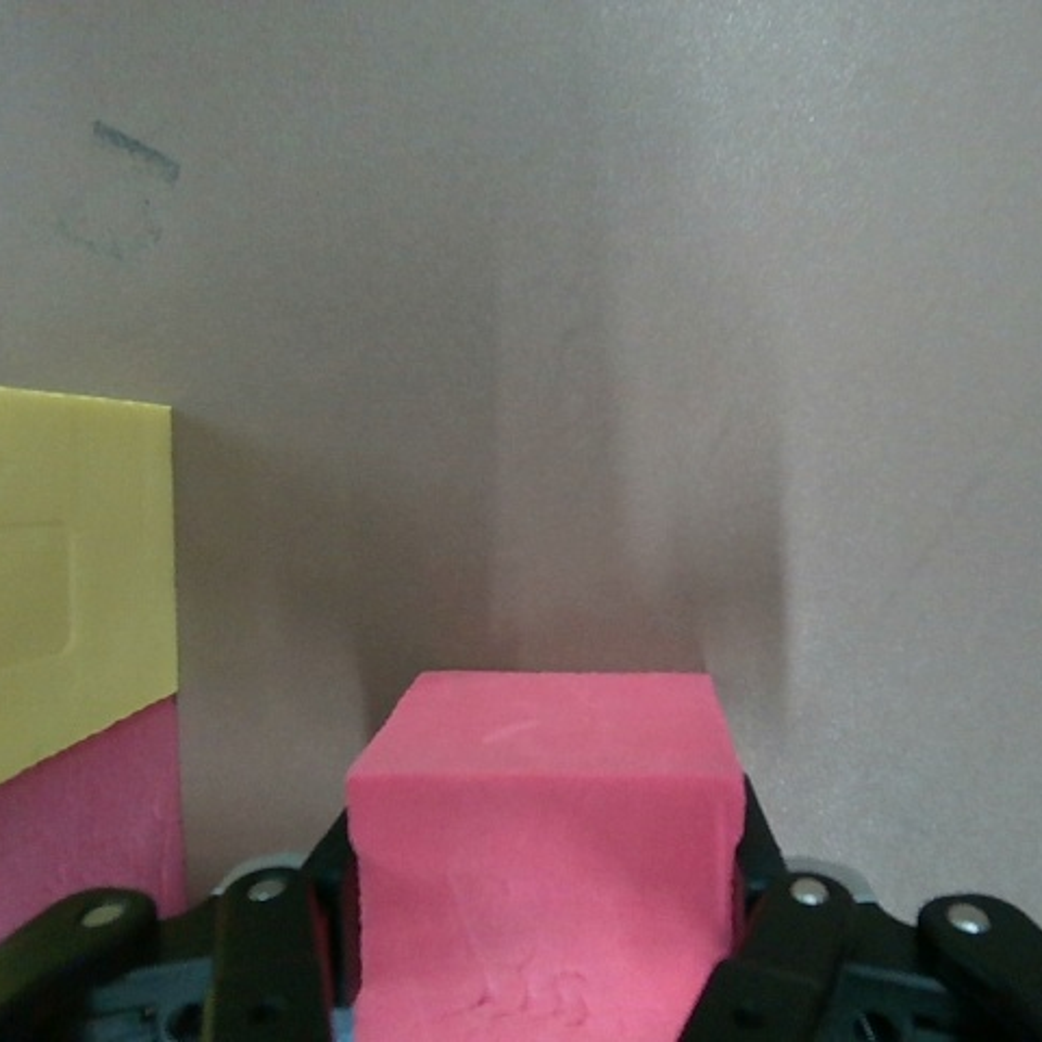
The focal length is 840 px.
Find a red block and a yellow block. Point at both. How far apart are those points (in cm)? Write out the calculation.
Red block: at (545, 819), depth: about 12.2 cm
Yellow block: at (44, 563), depth: about 14.0 cm
Difference in the image plane: about 9.3 cm
Depth difference = 14.0 - 12.2 = 1.8 cm
Straight-line distance = sqrt(difference in the image plane^2 + depth difference^2) = sqrt(9.3^2 + 1.8^2) = 9.5 cm
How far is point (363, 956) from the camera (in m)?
0.124
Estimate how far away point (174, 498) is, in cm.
17.9
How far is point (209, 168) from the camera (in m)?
0.173
